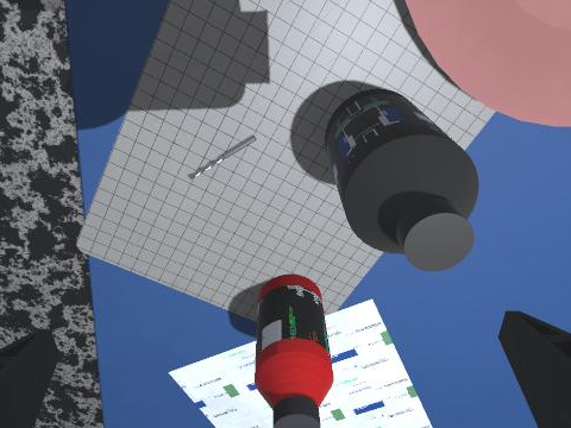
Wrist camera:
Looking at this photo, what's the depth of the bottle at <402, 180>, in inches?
The camera is 7.8 inches from the bottle at <402, 180>.
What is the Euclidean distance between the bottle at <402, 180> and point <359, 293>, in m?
About 0.196 metres.
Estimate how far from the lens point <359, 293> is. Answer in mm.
I'd estimate 375 millimetres.
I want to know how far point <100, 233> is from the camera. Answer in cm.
Depth: 33.8 centimetres.
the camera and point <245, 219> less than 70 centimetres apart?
Yes.
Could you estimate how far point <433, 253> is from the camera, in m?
Maybe 0.187 metres.
